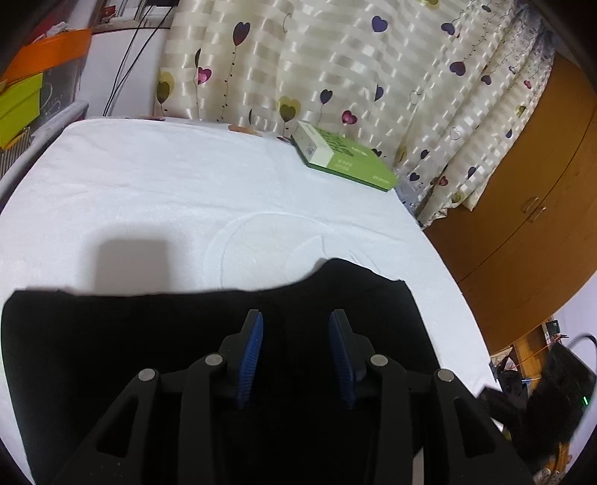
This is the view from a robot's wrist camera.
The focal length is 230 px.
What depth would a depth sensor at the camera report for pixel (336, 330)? 9.9 centimeters.
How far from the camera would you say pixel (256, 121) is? 50.1 centimeters.
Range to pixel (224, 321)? 15.3 centimeters.
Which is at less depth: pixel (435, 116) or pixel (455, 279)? Pixel (435, 116).
